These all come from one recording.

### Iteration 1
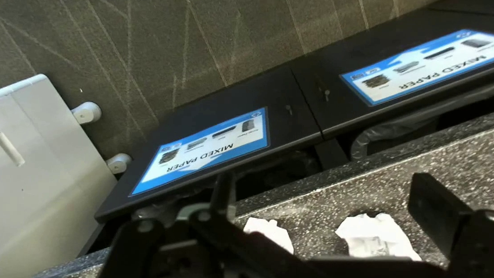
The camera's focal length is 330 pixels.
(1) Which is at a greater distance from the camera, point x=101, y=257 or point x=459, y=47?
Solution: Point x=459, y=47 sits farther back.
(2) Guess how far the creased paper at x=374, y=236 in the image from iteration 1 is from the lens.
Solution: Roughly 37.5cm.
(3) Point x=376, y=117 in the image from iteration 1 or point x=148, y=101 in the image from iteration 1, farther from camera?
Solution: Probably point x=148, y=101 in the image from iteration 1.

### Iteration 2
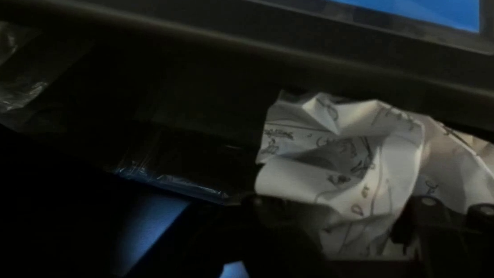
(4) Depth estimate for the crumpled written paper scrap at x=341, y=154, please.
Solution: Looks like 12.0cm.

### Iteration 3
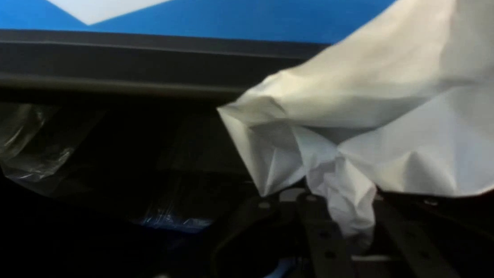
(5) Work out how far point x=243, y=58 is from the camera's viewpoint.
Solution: Roughly 12.1cm from the viewpoint.
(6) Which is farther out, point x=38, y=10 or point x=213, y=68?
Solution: It's point x=38, y=10.
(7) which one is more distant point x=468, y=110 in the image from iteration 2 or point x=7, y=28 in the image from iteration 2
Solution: Point x=7, y=28 in the image from iteration 2 is farther.
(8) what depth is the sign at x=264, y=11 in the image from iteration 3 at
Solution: Estimated at 13.0cm.
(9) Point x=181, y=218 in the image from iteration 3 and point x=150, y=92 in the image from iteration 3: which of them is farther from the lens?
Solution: Point x=181, y=218 in the image from iteration 3 is the more distant one.
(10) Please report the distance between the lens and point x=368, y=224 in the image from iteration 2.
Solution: Approximately 11.0cm.
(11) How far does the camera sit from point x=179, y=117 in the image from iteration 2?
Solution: About 51.3cm from the camera.
